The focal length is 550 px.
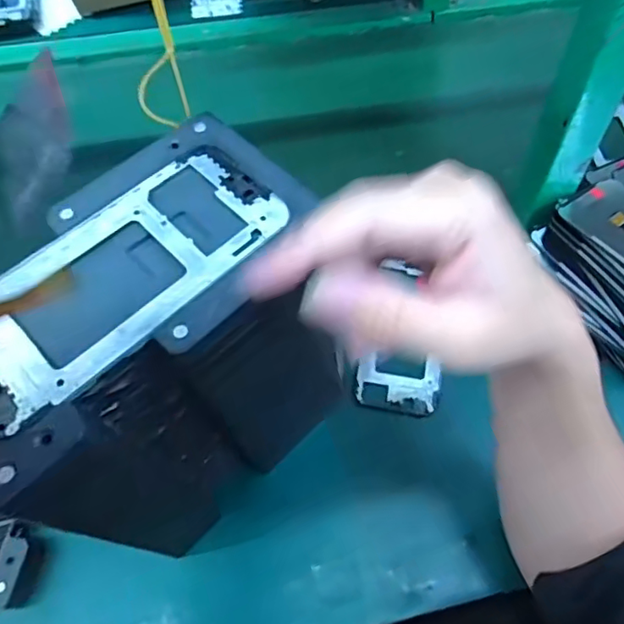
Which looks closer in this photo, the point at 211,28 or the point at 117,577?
the point at 117,577

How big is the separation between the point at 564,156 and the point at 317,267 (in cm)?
37.6

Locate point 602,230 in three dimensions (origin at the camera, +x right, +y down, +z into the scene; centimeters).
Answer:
(26.9, -7.5, 47.5)

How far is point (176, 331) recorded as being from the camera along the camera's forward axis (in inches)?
9.92

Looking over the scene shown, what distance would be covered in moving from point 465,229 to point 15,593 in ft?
1.414

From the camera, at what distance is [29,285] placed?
272 mm

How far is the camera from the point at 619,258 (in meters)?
0.460

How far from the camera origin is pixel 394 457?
0.520 metres

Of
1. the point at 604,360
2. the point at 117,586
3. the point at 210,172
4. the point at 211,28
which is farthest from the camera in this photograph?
the point at 211,28

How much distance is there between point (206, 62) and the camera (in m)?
0.782

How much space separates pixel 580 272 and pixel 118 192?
1.328 feet

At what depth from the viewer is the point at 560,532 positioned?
1.063ft

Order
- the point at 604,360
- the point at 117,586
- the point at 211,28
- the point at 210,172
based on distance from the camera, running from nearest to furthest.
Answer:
1. the point at 210,172
2. the point at 117,586
3. the point at 604,360
4. the point at 211,28

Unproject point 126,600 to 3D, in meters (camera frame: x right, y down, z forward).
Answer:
(-0.134, 0.211, 0.447)

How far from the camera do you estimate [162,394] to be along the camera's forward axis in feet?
1.029

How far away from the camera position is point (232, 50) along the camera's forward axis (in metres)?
0.775

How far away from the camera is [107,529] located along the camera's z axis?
334mm

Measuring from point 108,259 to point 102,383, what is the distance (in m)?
0.063

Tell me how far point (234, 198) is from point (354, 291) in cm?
12.4

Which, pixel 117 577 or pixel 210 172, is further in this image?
pixel 117 577

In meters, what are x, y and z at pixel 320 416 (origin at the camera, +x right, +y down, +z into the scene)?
(0.010, 0.095, 0.522)

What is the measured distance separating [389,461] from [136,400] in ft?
0.961

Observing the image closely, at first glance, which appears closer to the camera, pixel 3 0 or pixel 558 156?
pixel 558 156
